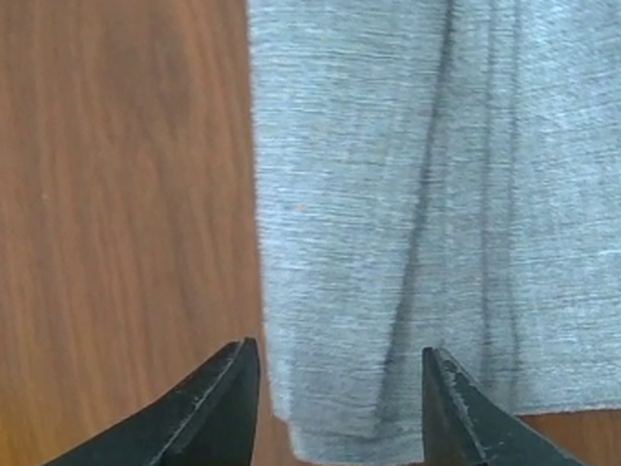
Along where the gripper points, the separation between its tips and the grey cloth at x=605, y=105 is 6 centimetres.
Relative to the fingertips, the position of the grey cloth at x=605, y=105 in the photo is higher.
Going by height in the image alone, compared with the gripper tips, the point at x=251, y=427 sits lower.
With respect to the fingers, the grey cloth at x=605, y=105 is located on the right.
